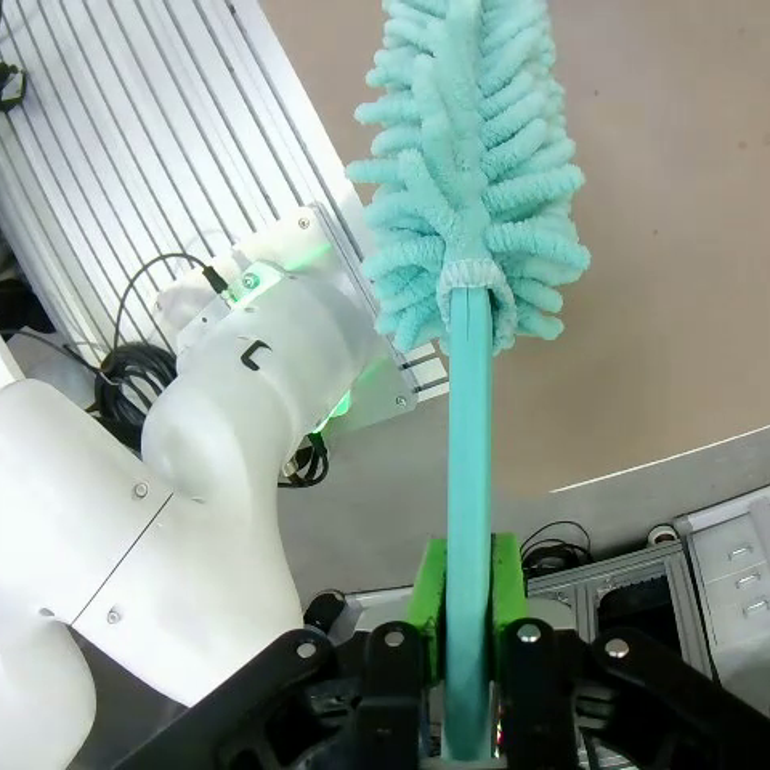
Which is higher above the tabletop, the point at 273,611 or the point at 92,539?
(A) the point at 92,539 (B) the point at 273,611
(A) the point at 92,539

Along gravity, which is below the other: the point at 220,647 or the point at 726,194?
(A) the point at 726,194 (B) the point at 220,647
(A) the point at 726,194

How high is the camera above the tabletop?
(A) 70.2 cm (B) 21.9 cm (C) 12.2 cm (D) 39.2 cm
(D) 39.2 cm

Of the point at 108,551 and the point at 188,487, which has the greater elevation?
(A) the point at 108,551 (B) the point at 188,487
(A) the point at 108,551

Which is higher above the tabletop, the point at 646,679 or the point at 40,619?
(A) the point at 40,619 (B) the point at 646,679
(B) the point at 646,679

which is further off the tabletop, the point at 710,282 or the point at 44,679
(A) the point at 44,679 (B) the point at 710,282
(A) the point at 44,679

